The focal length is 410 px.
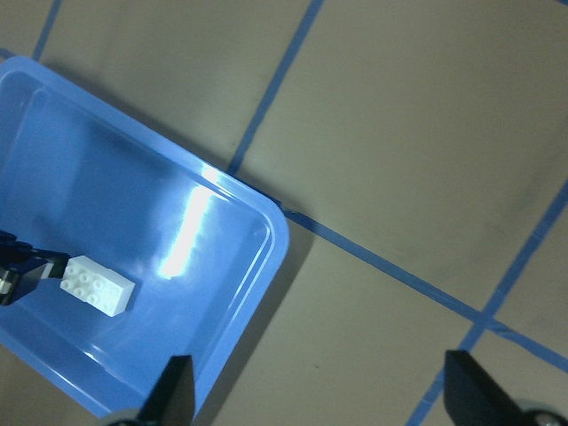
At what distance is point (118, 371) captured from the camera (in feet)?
1.362

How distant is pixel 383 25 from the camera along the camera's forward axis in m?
0.329

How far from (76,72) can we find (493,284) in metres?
0.422

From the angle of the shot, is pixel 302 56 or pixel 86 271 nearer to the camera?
pixel 302 56

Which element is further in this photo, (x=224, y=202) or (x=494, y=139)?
(x=224, y=202)

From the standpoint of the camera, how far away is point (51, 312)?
1.410ft

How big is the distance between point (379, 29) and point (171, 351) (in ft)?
1.122

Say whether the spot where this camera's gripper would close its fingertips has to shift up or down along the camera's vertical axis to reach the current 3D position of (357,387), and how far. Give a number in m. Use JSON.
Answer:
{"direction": "down", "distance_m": 0.093}

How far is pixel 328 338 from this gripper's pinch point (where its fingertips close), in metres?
0.208

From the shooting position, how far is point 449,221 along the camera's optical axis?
32.8 centimetres

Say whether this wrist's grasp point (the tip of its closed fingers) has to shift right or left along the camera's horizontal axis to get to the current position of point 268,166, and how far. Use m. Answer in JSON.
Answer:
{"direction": "left", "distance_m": 0.027}

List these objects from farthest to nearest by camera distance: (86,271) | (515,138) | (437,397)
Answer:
1. (86,271)
2. (437,397)
3. (515,138)

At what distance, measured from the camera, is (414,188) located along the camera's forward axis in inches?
13.09

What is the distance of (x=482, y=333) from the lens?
0.329m

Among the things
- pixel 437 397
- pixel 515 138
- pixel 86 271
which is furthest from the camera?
pixel 86 271

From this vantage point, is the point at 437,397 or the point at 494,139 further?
the point at 437,397

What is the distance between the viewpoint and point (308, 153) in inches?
13.85

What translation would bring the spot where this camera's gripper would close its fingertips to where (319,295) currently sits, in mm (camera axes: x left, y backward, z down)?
(-17, -199, 14)

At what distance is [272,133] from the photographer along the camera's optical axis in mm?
358

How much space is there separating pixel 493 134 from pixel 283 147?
16.6 cm

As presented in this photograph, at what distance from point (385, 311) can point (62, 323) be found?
327 millimetres

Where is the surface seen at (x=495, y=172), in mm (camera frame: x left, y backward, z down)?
(-161, -317, -31)

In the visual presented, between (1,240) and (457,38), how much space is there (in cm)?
41.3

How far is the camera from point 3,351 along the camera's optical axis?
0.452 metres

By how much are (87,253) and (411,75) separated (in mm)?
344

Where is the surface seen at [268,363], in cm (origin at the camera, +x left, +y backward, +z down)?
(1.6, -37.5, 13.7)

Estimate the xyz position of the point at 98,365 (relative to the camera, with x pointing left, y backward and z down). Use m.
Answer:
(0.190, -0.420, 0.155)
